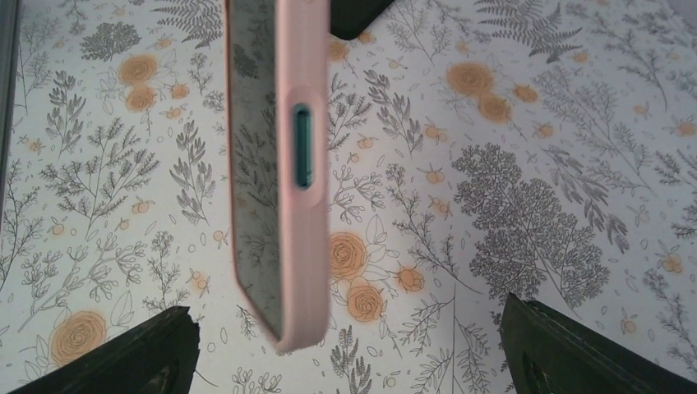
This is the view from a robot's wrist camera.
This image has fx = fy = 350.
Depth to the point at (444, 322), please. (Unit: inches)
10.2in.
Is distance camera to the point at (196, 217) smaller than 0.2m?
No.
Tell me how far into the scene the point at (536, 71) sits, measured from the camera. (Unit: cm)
35.7cm.
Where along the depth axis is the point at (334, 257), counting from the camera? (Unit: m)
0.281m.
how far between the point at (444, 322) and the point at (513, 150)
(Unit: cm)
16.7cm.
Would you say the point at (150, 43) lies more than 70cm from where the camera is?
No.
